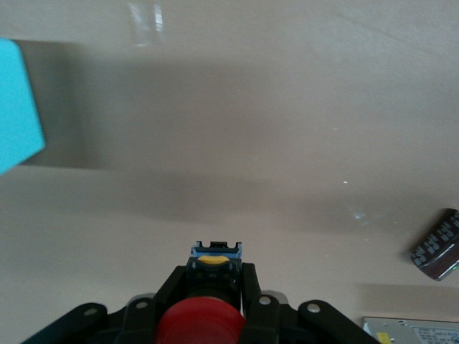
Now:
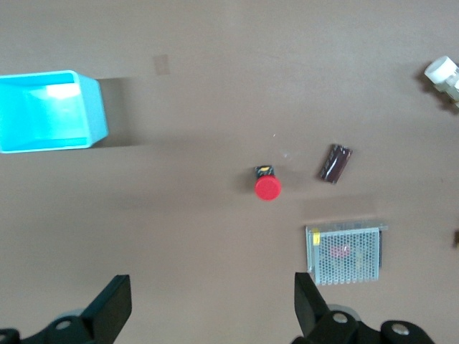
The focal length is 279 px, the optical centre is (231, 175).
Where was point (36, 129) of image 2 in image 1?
out of view
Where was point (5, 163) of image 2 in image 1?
out of view
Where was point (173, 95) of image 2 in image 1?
[166, 87]
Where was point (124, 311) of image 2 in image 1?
on the gripper
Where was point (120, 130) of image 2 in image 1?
[66, 138]
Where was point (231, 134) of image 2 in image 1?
[266, 170]
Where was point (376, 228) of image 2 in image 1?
out of view
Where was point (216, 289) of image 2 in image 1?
out of view
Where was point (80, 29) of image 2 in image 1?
out of view
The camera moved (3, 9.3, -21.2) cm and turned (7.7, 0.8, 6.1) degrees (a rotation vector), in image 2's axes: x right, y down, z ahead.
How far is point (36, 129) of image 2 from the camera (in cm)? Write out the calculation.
Same point in image 1: out of view, so can't triangulate
Estimated depth ~ 47.2 cm
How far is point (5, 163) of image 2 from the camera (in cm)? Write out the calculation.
Same point in image 1: out of view, so can't triangulate
Estimated depth ~ 49.2 cm
